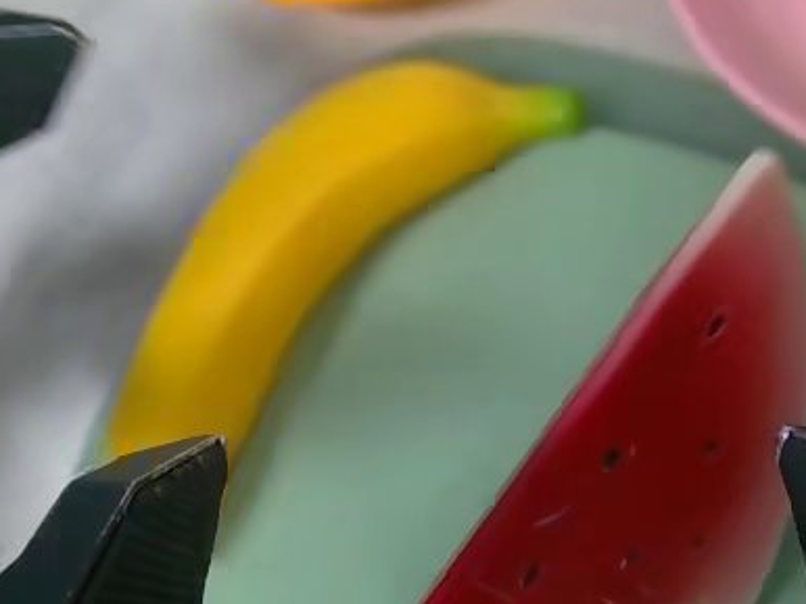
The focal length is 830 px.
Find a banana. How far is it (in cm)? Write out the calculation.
Location: (397, 134)
Opposite edges: (110, 434), (478, 78)
Span in the image = √((478 - 110)² + (434 - 78)²) = 512 px
Actual span ≈ 13.2 cm
Distance from the camera = focal length · actual span / span in the image = 830 · 13.2 / 512 = 21.4 cm
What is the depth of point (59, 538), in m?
0.069
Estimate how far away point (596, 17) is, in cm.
21.1
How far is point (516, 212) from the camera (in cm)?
20.8
